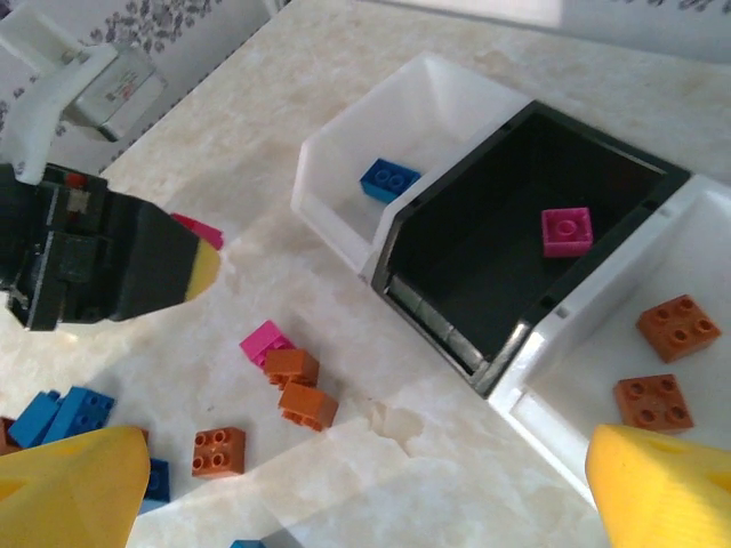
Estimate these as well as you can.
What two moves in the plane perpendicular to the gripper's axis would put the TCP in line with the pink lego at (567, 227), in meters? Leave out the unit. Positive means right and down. 0.152, 0.040
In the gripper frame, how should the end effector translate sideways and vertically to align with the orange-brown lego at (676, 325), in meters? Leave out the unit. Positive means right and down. 0.196, 0.076
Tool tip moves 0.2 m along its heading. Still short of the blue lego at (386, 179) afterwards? yes
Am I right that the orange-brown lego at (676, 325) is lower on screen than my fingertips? no
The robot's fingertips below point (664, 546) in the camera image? no
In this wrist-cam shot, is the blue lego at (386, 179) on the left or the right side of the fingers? right
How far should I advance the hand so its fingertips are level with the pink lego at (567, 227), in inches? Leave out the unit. 9.9
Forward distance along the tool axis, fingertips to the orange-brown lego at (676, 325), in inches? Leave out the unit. 6.7
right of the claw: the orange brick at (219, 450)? no
